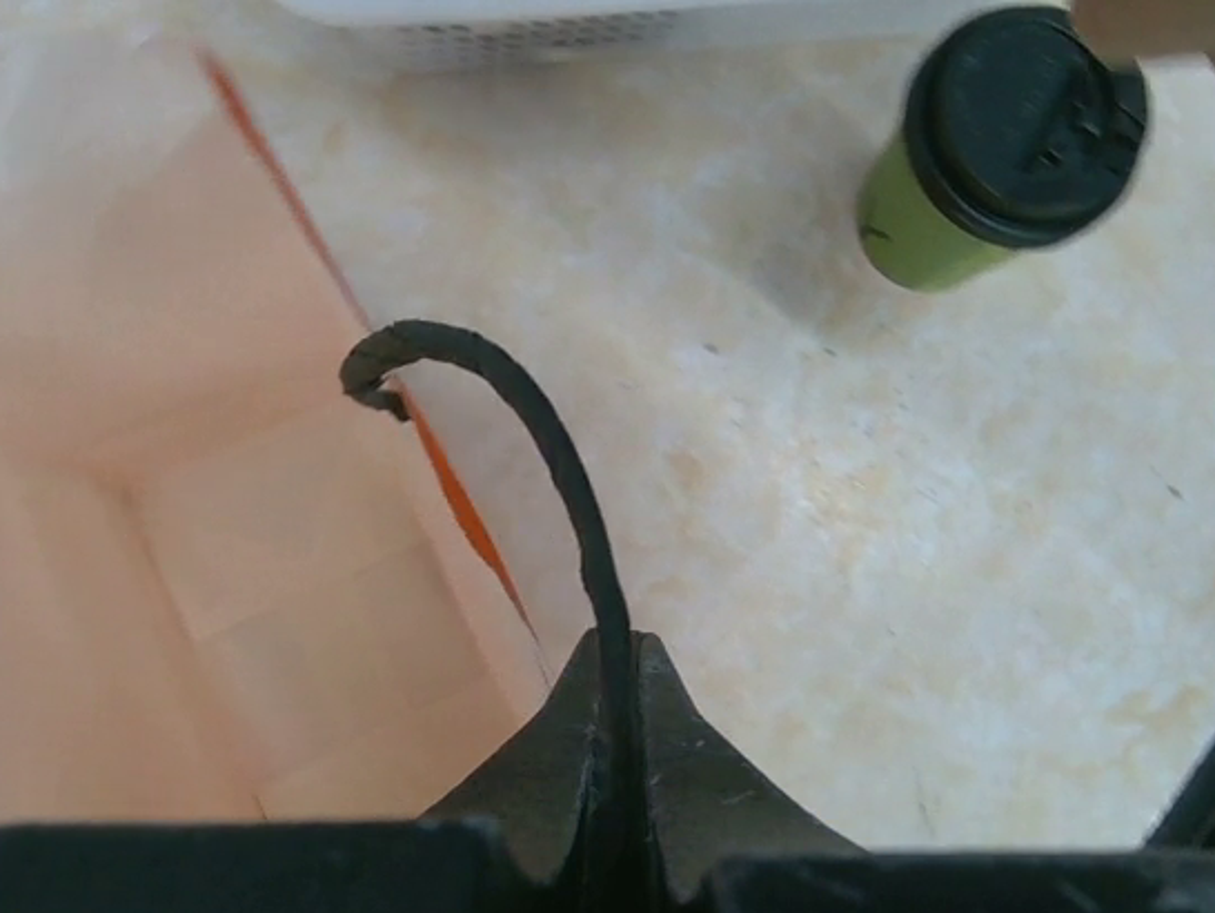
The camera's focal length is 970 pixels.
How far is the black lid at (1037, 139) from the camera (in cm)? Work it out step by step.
Real span ≈ 8.3 cm
Opposite edges: (933, 54), (1112, 201)
Span in the image = sqrt((1112 - 933)^2 + (201 - 54)^2) = 232 px
Distance = focal length * real span / span in the image = 970 * 8.3 / 232 = 34.7 cm
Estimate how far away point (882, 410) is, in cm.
45.0
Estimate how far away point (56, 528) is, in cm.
34.3
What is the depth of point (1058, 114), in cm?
34.1
